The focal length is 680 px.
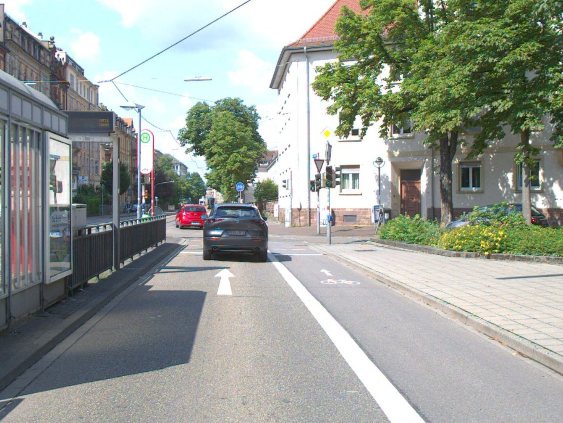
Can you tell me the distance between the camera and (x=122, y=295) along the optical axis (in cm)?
1098

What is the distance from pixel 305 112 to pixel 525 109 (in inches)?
822

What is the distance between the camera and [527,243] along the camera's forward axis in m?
16.1

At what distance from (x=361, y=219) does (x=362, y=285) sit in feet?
87.9

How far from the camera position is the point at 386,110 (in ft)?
108

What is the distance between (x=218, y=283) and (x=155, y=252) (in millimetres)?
6794

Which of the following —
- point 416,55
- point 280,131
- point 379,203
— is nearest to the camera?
point 416,55

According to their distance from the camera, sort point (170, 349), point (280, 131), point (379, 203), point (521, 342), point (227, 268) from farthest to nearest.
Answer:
point (280, 131) → point (379, 203) → point (227, 268) → point (521, 342) → point (170, 349)

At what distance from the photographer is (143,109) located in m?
18.8

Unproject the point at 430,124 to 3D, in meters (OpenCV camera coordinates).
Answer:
(4.48, -2.52, 20.69)

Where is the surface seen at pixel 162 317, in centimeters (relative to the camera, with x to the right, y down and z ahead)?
(-160, 135, 902)

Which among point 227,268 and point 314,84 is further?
point 314,84

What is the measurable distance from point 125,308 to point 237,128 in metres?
60.7

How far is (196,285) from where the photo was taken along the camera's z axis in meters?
12.9

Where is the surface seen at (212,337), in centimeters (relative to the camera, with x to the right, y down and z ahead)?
(-79, 137, 774)

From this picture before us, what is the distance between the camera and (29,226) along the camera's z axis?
797cm

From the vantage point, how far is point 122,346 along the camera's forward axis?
7181 mm

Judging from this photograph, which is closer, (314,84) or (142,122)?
(142,122)

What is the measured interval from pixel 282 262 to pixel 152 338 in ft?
36.7

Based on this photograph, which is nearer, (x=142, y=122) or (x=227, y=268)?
(x=227, y=268)

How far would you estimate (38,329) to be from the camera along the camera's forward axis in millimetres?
7549

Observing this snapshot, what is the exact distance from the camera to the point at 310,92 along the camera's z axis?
4074 cm

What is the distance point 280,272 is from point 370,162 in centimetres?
2498
